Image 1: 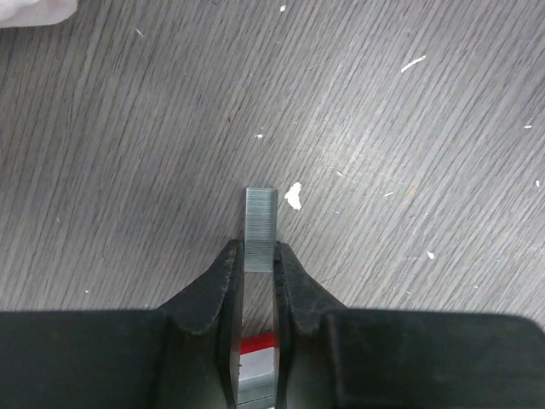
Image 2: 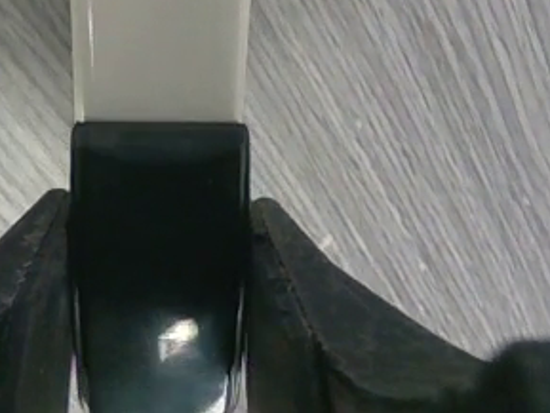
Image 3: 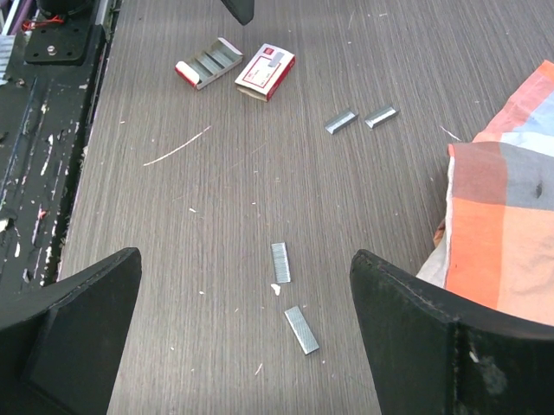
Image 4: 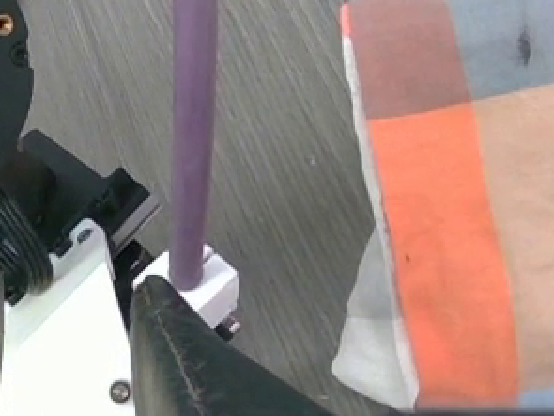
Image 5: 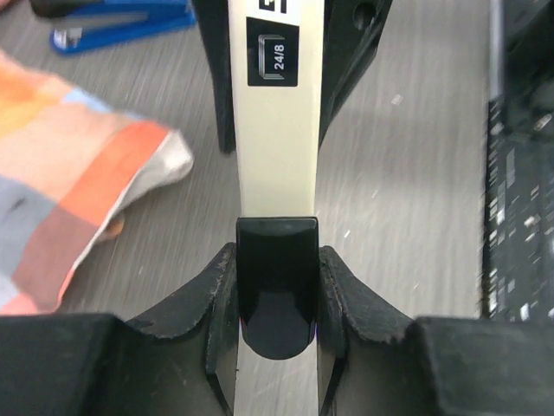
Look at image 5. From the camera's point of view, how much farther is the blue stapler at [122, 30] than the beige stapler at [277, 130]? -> 291 millimeters.
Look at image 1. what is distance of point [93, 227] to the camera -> 146 millimeters.
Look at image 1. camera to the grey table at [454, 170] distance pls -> 146 millimeters.
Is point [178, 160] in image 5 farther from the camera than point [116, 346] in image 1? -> Yes.
